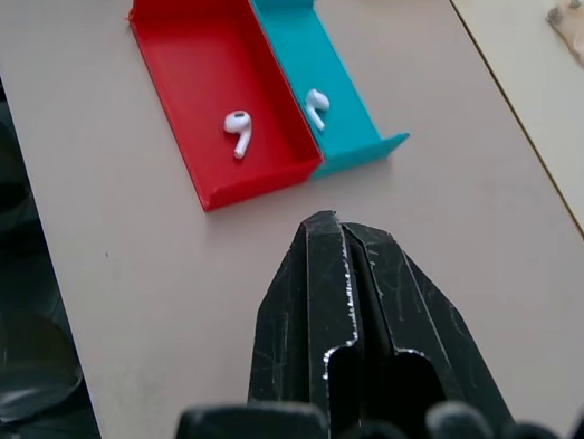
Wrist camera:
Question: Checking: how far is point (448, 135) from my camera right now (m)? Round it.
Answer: 0.35 meters

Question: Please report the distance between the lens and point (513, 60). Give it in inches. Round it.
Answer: 16 inches

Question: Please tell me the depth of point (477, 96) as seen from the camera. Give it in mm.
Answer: 380 millimeters

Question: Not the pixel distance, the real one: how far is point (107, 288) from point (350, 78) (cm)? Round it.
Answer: 23 centimeters

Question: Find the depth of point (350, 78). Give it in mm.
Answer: 335 millimeters

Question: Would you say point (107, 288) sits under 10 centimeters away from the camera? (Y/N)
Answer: N

